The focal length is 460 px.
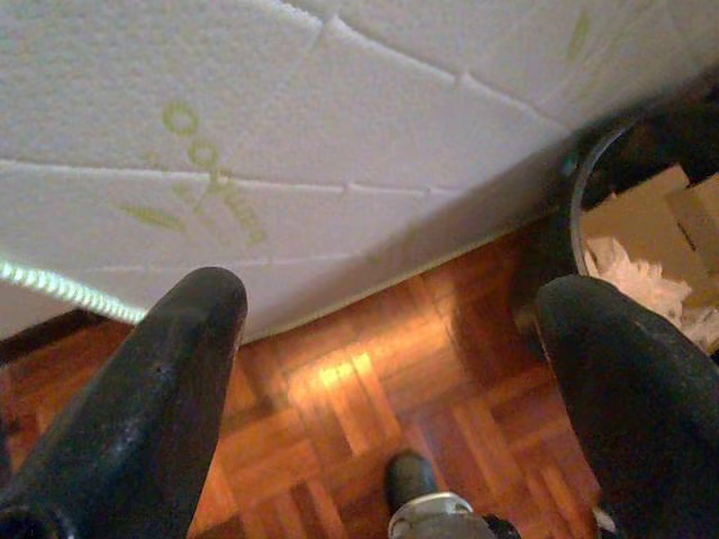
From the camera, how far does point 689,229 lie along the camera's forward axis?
493mm

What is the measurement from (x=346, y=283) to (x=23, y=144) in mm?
369

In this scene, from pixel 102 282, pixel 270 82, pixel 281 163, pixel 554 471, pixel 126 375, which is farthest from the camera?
pixel 554 471

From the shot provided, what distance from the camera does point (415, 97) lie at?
0.764 ft

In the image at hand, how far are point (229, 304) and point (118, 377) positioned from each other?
2.8cm

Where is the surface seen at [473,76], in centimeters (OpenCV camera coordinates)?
(6.0, -10.5, 23.9)

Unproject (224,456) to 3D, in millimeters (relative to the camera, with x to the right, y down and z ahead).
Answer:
(-183, 243, 598)

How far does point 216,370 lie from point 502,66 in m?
0.233

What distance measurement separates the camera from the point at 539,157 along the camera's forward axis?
397 mm

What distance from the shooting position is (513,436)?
0.611 meters

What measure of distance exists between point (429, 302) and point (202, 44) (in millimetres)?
540

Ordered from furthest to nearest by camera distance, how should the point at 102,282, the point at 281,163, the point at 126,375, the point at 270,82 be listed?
the point at 102,282
the point at 281,163
the point at 270,82
the point at 126,375

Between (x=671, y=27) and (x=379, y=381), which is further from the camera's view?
(x=379, y=381)

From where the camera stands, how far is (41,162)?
173 mm

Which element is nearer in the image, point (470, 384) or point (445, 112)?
point (445, 112)

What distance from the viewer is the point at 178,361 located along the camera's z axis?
65 mm

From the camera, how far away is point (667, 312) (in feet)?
1.670

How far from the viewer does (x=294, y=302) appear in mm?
495

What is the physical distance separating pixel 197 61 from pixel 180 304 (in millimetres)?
121

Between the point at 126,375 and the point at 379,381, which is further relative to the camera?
the point at 379,381

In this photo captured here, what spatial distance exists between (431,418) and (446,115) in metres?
0.460

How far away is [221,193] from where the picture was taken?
0.787 ft

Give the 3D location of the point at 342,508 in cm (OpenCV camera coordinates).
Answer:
(-2.6, 30.4, 58.5)
